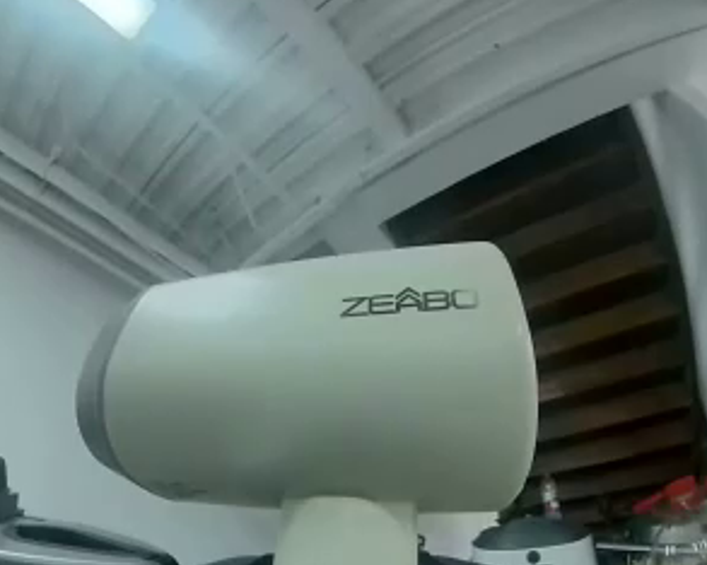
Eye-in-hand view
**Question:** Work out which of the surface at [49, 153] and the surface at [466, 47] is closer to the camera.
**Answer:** the surface at [466, 47]

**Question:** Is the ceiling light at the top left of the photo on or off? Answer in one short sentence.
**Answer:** The ceiling light is on.

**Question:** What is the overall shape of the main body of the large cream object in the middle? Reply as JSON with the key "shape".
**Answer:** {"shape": "cylinder"}

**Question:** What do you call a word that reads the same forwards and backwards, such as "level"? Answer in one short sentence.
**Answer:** It is called a palindrome.

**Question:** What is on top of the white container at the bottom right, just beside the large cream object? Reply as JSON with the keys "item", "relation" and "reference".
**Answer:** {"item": "dark lid", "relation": "on", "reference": "white container"}

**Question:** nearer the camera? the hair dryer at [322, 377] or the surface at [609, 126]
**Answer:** the hair dryer at [322, 377]

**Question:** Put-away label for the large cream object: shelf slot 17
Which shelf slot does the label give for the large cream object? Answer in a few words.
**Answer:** Shelf slot 17

